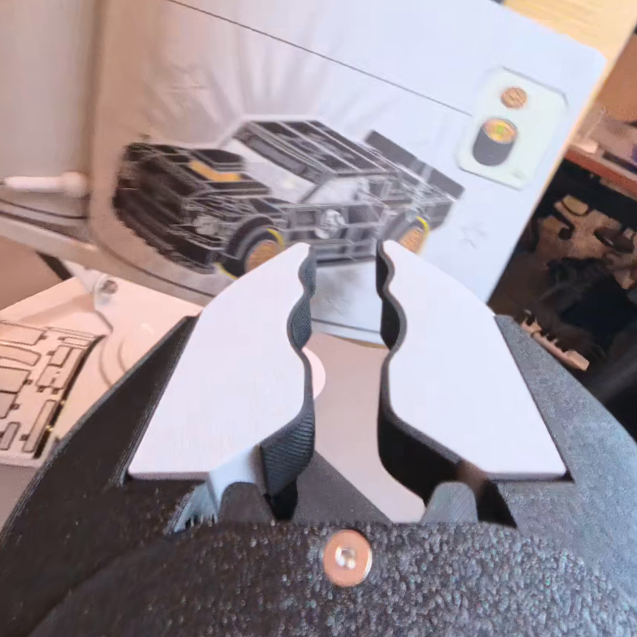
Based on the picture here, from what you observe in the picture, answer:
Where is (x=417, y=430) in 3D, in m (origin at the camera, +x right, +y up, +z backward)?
(0.017, -0.018, -0.070)

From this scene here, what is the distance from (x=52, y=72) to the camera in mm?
149

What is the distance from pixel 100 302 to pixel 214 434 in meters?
0.318

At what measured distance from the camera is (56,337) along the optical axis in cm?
31.1

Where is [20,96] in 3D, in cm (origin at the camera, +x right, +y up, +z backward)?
(-11.3, 8.5, -15.5)

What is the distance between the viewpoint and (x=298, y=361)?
0.276 feet

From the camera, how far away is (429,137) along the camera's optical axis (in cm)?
13.0

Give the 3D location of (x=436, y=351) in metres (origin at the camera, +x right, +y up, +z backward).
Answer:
(0.025, -0.006, -0.084)

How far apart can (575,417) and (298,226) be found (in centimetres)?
10.5

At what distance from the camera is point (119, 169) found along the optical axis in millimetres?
149

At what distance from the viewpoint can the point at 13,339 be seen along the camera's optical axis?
303mm

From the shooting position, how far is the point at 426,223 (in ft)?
0.470

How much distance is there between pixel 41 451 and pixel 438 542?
0.291m

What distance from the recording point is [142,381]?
0.083 meters

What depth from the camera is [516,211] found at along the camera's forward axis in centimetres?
14.1
